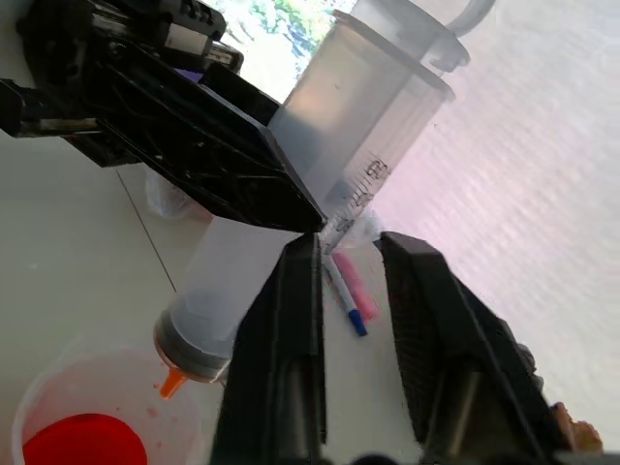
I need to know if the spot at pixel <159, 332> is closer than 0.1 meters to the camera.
no

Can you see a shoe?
no

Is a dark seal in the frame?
yes

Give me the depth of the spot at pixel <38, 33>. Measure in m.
0.10 meters

